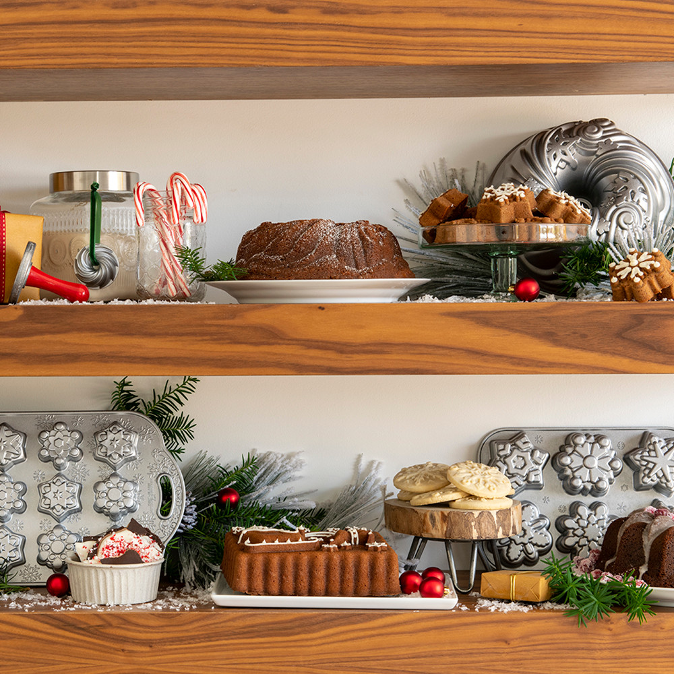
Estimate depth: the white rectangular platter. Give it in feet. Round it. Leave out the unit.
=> 6
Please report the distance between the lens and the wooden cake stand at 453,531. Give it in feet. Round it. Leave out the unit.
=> 6
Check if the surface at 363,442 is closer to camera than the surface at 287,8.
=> Nope
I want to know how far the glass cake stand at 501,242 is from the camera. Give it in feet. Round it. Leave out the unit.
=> 6
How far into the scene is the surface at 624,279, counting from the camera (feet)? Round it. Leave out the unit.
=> 6
